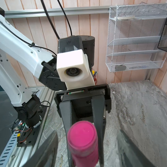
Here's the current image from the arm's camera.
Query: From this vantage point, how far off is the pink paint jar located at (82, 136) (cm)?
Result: 9.1 centimeters.
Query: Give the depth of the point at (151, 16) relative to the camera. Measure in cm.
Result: 43.4 centimeters.
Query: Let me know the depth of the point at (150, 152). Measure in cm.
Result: 33.2 centimeters.
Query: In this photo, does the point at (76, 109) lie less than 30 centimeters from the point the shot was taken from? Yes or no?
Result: Yes.
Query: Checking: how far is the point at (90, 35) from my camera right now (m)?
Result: 0.589 meters.
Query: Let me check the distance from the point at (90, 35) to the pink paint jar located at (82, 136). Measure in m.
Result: 0.602 meters.
